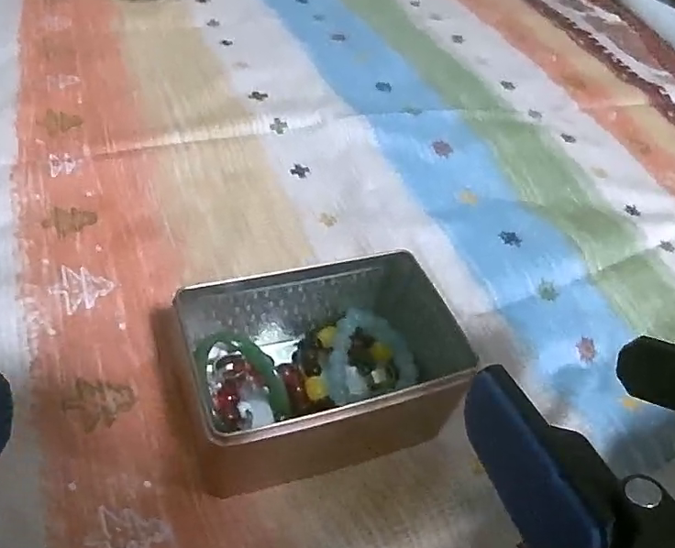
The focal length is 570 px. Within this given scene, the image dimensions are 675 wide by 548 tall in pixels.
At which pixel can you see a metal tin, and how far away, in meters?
(398, 424), 0.282 meters

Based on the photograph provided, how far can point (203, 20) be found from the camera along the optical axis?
1.995 ft

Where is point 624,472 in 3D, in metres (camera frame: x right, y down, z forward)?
(0.188, 0.129, 0.315)

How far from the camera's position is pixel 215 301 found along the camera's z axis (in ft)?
0.969

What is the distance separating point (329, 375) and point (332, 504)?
0.079 meters

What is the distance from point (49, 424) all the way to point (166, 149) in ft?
0.844

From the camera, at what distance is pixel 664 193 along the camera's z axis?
0.566 m

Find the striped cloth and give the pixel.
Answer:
[137, 126]

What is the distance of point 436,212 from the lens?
458 mm

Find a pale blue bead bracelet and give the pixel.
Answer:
[357, 346]

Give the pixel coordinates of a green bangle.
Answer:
(228, 351)

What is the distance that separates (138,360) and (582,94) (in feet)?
2.148

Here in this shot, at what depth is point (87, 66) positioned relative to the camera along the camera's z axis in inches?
19.85

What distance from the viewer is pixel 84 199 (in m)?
0.385

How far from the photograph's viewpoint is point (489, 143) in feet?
1.789

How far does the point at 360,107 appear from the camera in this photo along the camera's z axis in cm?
54.0

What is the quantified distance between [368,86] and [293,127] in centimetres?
12.3

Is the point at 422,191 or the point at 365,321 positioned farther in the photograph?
the point at 422,191

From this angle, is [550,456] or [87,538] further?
[87,538]

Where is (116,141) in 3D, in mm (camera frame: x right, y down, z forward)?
(-183, -110, 437)

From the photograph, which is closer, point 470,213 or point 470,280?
point 470,280
